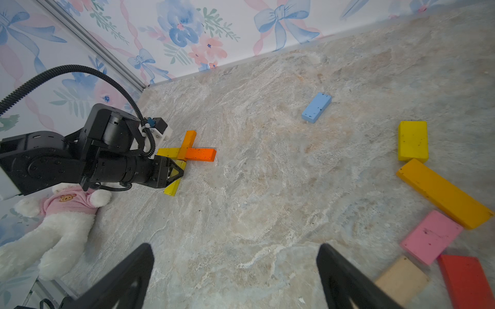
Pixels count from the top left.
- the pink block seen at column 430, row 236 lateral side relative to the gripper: Right
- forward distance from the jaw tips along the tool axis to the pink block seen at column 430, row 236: 9.4 cm
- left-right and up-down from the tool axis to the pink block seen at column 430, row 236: Right: 24.7 cm, then down: 9.9 cm
